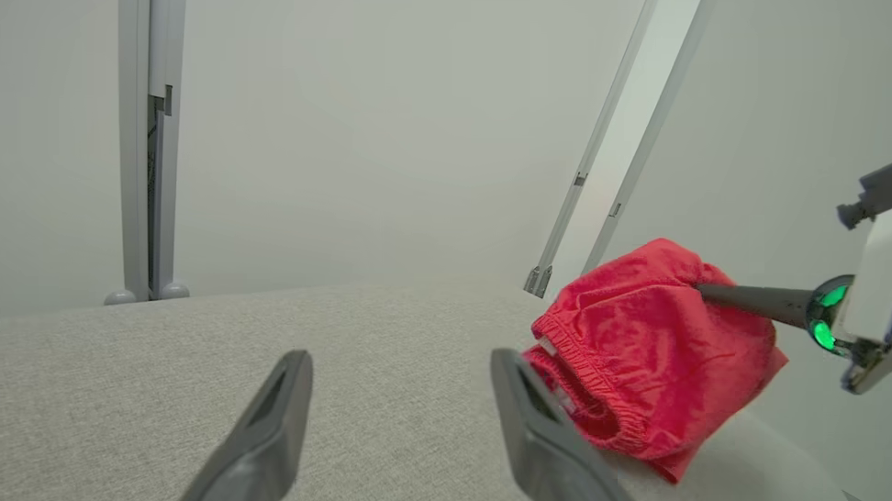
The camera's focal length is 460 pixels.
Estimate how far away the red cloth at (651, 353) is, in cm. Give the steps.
Physical span ≈ 14.0 cm
Opposite edges: (573, 281), (725, 420)
Span in the image = √((725 − 573)² + (420 − 281)²) = 206 px
Distance from the camera = focal length × physical span ÷ span in the image = 460 × 14.0 ÷ 206 = 31.3 cm
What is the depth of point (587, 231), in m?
1.215
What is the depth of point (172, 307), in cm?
35.3
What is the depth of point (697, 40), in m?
0.973
